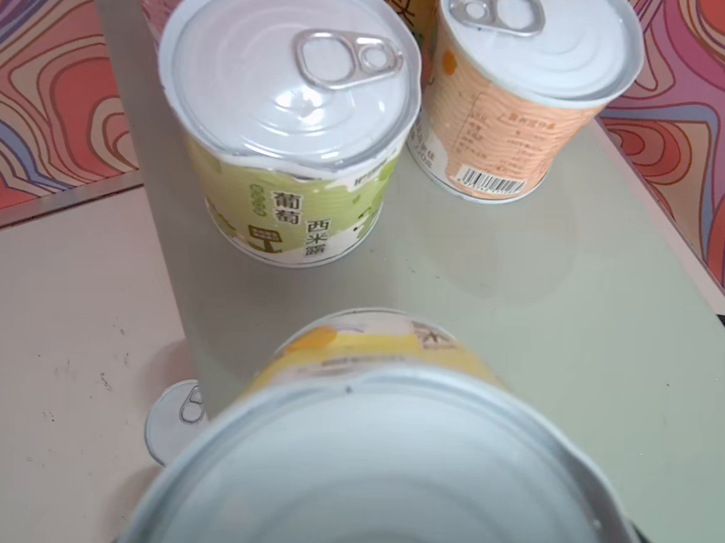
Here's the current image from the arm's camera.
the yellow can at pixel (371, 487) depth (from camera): 6.3 centimetres
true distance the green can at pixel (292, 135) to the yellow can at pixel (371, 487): 8.3 centimetres
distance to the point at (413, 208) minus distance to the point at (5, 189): -31.8 centimetres
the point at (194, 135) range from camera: 10.6 centimetres
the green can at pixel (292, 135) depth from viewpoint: 11.1 centimetres
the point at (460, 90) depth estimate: 14.1 centimetres
